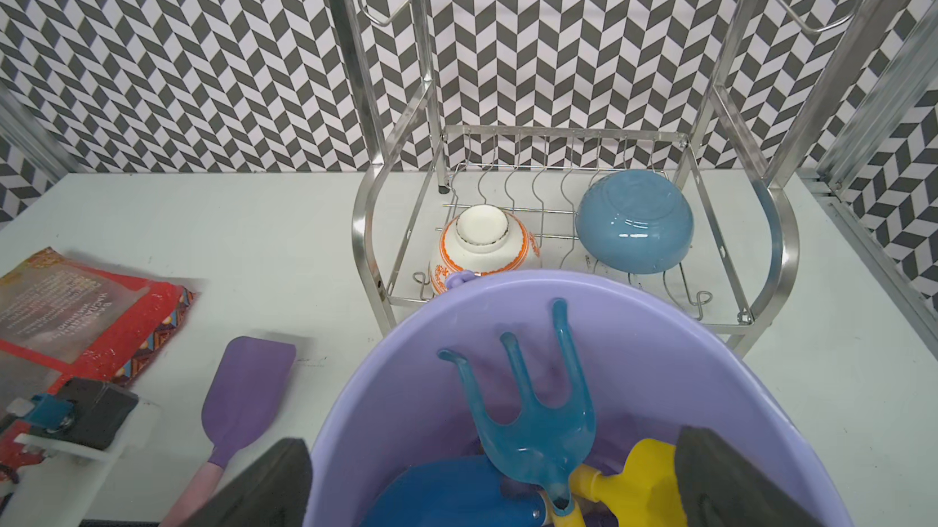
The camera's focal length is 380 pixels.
> Alignment check: must the blue rake at pixel (532, 421) move left or right in the picture to be in line with the fixed gripper?
left
> Which direction, right or left, would a robot push the yellow spade at pixel (641, 486) to get it to the dark blue trowel at pixel (444, 511)?
left
> Is the lavender bucket at pixel (543, 285) to be moved right or left in the image to line up with the gripper, which stays still?
left
> The lavender bucket at pixel (543, 285) won't move. To reach it, does the dark blue trowel at pixel (444, 511) go up or down in the image?
up
> Looking at the photo, should the gripper move up or down to increase its distance from the yellow spade at pixel (641, 486)?
up
